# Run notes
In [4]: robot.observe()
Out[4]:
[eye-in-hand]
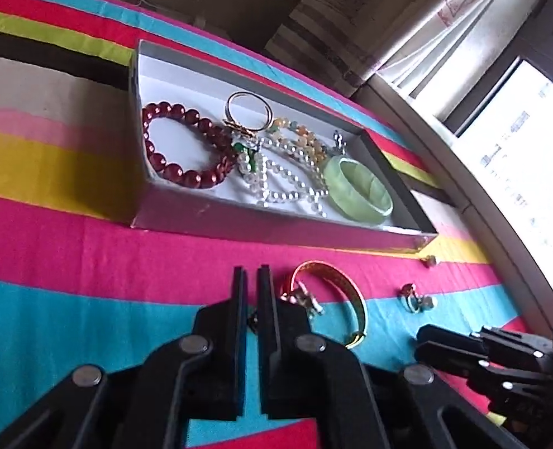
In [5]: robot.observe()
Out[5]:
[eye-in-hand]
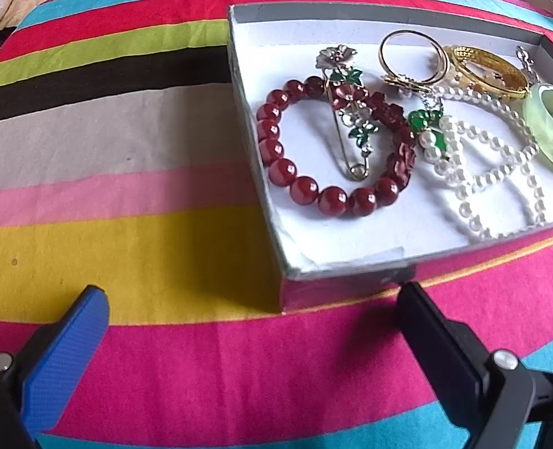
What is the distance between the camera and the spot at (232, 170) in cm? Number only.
14.9
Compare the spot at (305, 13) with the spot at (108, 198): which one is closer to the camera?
spot at (108, 198)
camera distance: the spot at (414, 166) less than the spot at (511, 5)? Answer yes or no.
yes
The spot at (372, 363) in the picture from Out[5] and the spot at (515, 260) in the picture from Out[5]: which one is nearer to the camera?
spot at (372, 363) in the picture from Out[5]
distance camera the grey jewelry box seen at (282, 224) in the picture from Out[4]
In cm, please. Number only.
20.4
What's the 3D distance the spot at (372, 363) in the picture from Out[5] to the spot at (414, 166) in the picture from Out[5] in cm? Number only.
9.1
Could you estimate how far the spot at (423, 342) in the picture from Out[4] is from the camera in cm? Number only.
23.2
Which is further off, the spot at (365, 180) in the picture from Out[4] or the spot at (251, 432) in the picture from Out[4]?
spot at (365, 180) in the picture from Out[4]
